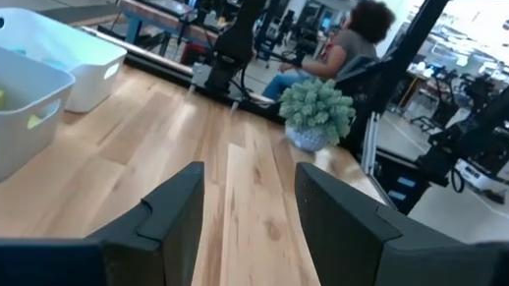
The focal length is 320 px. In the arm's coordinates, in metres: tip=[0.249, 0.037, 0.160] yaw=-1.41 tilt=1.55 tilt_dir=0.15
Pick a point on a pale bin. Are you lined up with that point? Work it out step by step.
Pale bin: at (3, 140)
Going straight down, the gripper lands: below the image
Offset right in the image: about -0.171 m
Offset up in the image: about 0.156 m
Image right, in the arm's axes = (cos(yaw), sin(yaw)) = (cos(-1.41), sin(-1.41)) = (0.160, -0.987)
Image up, in the arm's axes = (-sin(yaw), cos(yaw)) = (0.987, 0.160)
Move = offset right * image right + offset up * image up = -0.171 * (0.160, -0.987) + 0.156 * (0.987, 0.160) = (0.127, 0.194) m
Goal = tip + move = (0.249, 0.037) + (0.127, 0.194) = (0.376, 0.231) m
Distance to move = sqrt(0.127^2 + 0.194^2) = 0.232 m
Lined up (within 0.02 m)? 0.232 >= 0.02, so no
